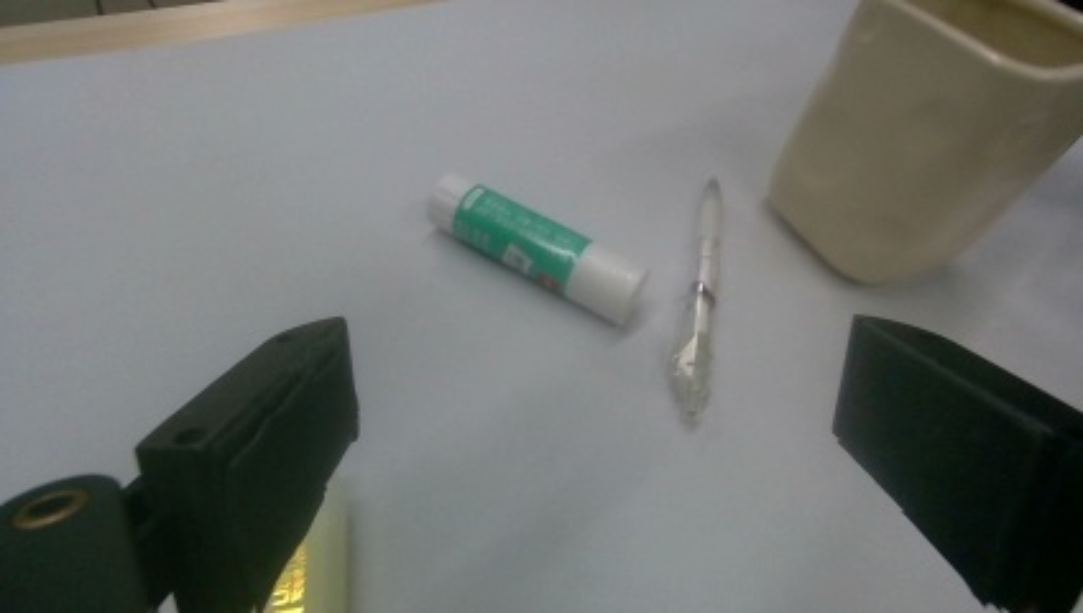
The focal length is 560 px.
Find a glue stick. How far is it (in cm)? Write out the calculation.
Pixel: (537, 246)
Edges: (435, 192), (640, 302)
Size in pixels = √((640 - 435)² + (302 - 192)²) = 233 px
Real size ≈ 9.7 cm
Depth = focal length · real size / size in pixels = 560 · 9.7 / 233 = 23.3 cm
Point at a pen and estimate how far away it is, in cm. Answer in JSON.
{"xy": [696, 300], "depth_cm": 23.2}
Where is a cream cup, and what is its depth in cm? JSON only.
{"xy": [920, 126], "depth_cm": 20.4}
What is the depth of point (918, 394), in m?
0.076
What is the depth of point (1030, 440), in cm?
6.1
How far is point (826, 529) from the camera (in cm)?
18.2
